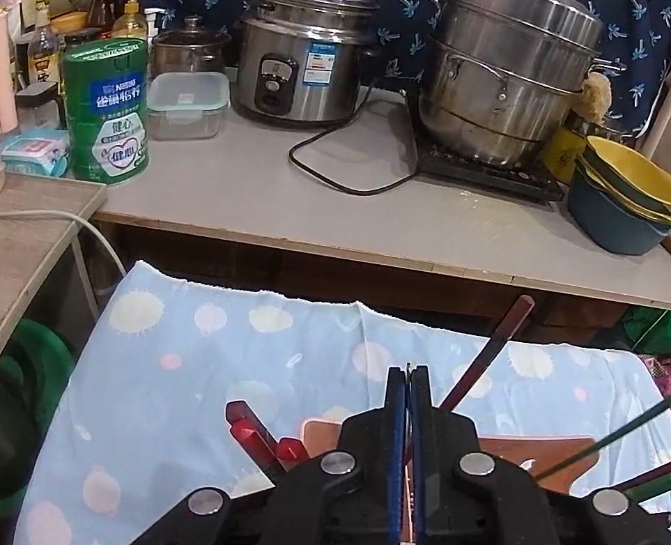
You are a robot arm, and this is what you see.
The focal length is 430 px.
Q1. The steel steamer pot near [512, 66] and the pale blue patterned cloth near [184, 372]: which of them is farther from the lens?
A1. The steel steamer pot

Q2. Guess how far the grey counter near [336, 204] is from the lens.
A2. Approximately 0.602 metres

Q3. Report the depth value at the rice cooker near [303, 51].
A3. Approximately 0.653 metres

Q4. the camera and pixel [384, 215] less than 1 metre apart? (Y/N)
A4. Y

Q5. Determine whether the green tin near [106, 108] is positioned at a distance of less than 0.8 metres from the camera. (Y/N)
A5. Y

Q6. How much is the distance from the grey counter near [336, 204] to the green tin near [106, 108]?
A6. Approximately 0.353 metres

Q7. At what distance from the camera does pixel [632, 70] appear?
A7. Approximately 0.756 metres

